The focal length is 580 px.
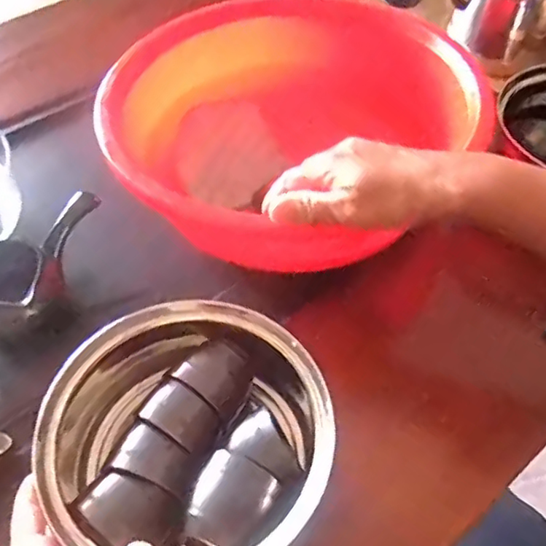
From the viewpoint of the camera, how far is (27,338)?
0.47 metres

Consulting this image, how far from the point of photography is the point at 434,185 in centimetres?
35.8

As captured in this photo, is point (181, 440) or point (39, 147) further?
point (39, 147)

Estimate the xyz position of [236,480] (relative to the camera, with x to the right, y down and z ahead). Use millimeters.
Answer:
(-20, 113, 319)

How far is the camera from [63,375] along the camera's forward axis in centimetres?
34.7

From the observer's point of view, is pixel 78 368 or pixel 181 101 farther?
pixel 181 101

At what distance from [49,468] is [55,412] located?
32mm

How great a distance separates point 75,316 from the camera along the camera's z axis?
0.50 meters

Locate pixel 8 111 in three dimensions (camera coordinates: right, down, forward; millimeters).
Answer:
(-320, -196, 693)

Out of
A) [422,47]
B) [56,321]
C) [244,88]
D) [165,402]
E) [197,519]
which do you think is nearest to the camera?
[197,519]

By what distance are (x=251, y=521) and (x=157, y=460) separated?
6.3cm

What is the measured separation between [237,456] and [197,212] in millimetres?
180

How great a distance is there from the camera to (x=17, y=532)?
11.38 inches

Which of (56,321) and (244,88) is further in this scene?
(244,88)

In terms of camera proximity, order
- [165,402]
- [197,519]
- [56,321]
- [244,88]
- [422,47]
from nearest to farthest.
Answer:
[197,519], [165,402], [56,321], [422,47], [244,88]

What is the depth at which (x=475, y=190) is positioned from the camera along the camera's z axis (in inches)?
13.75

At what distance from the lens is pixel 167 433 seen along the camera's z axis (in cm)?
33.6

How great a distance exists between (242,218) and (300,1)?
31.0 centimetres

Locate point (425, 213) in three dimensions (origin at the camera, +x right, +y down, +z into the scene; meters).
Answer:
(0.096, -0.038, 0.365)

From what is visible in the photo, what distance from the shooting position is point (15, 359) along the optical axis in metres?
0.46

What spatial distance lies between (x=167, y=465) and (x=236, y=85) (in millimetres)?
421

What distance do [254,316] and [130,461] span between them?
113 mm

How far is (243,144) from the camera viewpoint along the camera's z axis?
1.912 ft
